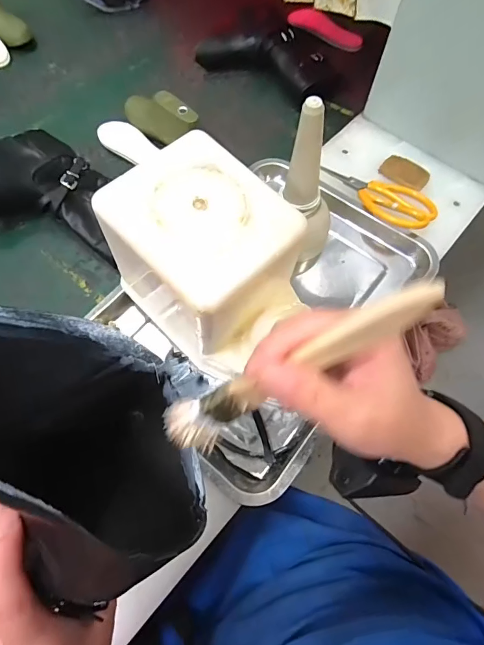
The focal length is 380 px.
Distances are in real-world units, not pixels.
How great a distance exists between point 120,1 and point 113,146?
1.396 ft

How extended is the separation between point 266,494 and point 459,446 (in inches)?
8.29

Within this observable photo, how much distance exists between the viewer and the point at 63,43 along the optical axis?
0.766 metres

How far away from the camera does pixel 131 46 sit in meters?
0.768

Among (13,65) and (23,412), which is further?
(13,65)

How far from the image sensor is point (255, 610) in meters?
0.357

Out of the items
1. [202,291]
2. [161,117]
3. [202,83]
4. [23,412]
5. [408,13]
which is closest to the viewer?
[23,412]

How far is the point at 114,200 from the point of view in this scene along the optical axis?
31.7cm

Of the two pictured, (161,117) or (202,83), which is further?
(202,83)

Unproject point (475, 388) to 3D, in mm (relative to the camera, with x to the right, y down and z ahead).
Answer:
(804, 226, 1305)

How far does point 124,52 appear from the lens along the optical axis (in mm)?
759

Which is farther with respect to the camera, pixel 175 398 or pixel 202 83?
pixel 202 83

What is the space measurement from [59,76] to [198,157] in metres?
0.586

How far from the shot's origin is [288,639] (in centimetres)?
31.1

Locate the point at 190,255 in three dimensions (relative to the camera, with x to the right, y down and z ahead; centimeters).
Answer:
(-4.1, -5.4, 30.5)

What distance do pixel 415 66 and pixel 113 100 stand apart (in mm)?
503

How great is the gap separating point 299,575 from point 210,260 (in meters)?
0.318

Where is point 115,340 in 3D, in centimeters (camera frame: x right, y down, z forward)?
(-6.6, 0.9, 19.8)

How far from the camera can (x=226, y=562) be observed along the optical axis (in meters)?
0.423

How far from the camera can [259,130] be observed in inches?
25.89

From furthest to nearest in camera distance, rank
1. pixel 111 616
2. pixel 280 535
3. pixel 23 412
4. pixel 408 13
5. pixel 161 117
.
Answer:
pixel 161 117, pixel 408 13, pixel 280 535, pixel 111 616, pixel 23 412

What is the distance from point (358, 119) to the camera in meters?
0.624

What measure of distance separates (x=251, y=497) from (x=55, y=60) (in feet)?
2.836
